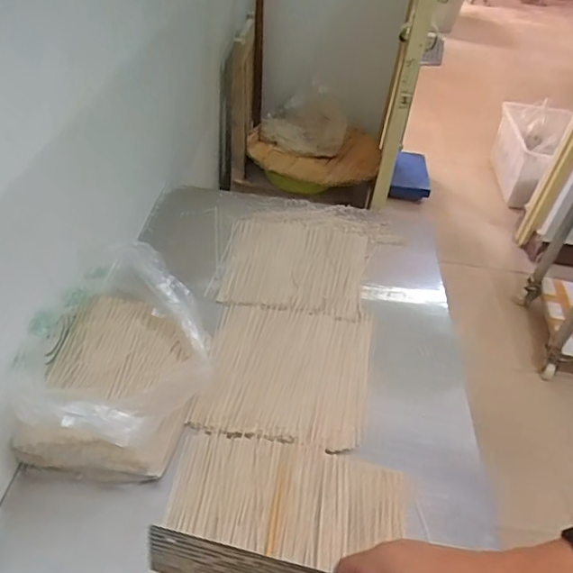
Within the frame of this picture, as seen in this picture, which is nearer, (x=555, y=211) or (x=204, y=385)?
(x=204, y=385)

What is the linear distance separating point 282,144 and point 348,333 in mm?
1102

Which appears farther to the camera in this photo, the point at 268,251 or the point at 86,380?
the point at 268,251

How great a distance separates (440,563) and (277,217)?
2.628 ft

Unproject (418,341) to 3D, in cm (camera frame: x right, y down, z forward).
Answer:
(49.5, 20.8, 192.8)

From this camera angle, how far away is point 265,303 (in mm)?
885

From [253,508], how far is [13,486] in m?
0.289

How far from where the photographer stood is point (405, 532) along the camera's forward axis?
62.5 cm

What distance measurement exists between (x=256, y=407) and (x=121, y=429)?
0.830 ft

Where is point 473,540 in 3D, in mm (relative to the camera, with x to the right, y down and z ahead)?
(228, 310, 628)

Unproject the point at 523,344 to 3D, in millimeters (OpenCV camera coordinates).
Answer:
(899, 220, 1948)

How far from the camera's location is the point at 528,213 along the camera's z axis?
252.1 centimetres

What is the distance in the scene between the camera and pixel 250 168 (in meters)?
1.830

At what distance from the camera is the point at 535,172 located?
2.521m

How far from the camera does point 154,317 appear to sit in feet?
2.628

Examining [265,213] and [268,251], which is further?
[265,213]

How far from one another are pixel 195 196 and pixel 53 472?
0.652m

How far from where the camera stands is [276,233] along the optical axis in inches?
40.63

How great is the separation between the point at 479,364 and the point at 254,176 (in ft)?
3.555

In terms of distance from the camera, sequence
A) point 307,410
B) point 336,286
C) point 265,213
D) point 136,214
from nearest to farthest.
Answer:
point 307,410 < point 336,286 < point 265,213 < point 136,214

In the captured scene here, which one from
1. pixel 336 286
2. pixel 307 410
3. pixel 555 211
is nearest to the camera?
pixel 307 410

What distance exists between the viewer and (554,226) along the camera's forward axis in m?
2.280

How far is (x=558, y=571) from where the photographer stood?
350 mm
